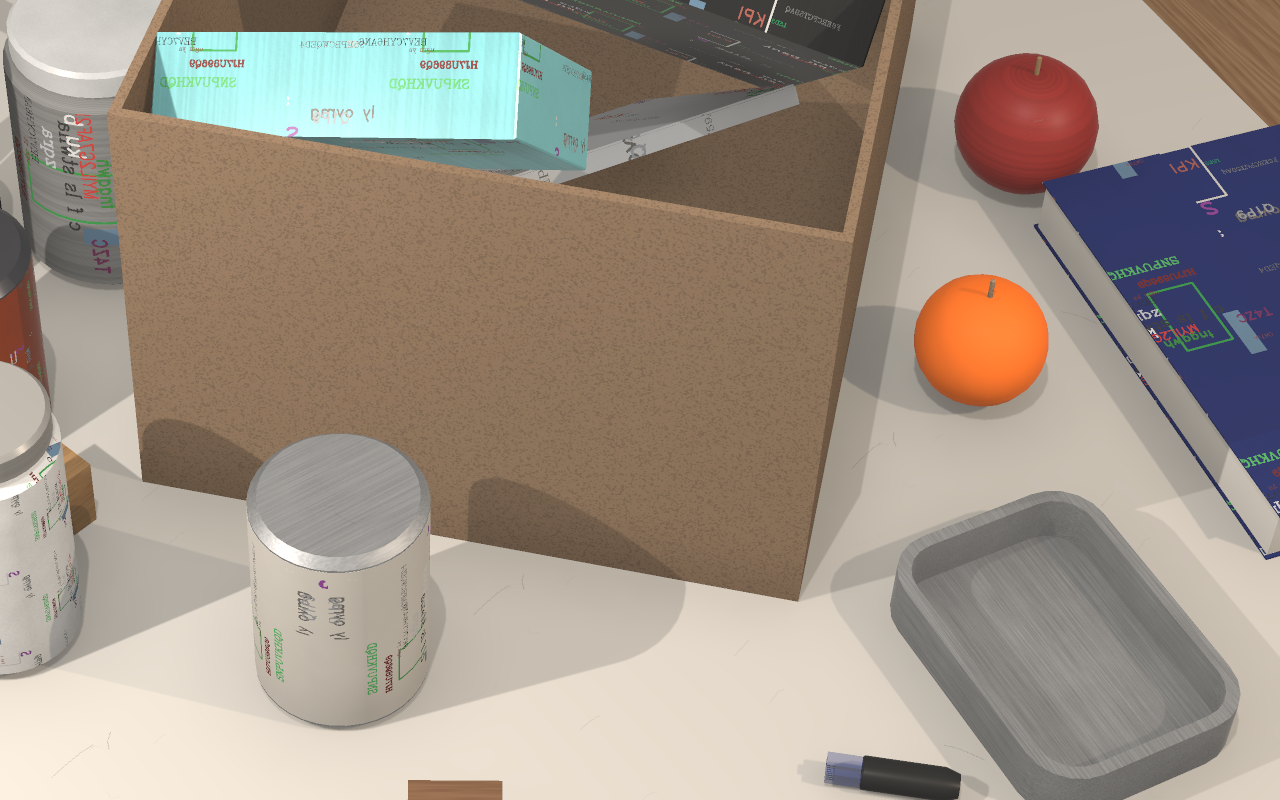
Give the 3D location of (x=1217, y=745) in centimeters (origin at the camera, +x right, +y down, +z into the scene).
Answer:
(24.5, 14.7, 125.7)

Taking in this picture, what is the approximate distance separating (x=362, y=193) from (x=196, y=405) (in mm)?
162

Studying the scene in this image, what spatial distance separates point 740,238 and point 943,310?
23.2cm

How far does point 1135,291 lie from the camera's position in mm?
1414

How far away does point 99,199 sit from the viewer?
4.499 feet

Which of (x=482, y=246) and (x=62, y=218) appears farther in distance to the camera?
(x=62, y=218)

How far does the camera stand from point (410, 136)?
1173 millimetres

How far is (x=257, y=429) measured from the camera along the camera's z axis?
50.99 inches

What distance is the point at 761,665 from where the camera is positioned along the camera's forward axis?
128.4 cm

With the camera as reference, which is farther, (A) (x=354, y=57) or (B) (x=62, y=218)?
(B) (x=62, y=218)

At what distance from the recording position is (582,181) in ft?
4.870

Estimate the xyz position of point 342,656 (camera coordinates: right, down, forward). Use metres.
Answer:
(-0.121, 0.105, 1.209)

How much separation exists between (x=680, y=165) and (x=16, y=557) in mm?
443

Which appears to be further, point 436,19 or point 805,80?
point 436,19

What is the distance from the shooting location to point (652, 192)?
1.482 m

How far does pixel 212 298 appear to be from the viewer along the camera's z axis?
124.1 centimetres

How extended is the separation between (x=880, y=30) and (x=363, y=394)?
44.2 cm
